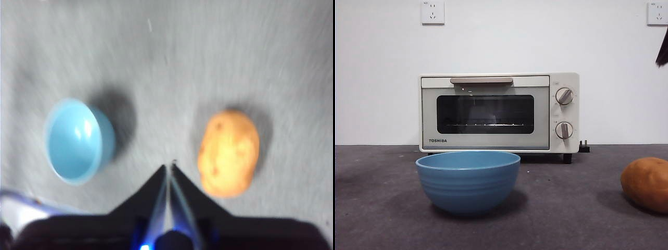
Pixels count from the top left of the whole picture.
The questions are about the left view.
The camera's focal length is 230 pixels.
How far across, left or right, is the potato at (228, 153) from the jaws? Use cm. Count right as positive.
5.9
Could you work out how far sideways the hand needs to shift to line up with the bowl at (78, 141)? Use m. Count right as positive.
-0.157
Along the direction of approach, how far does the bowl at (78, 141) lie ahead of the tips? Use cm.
25.0
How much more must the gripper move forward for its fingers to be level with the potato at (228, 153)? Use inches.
3.7
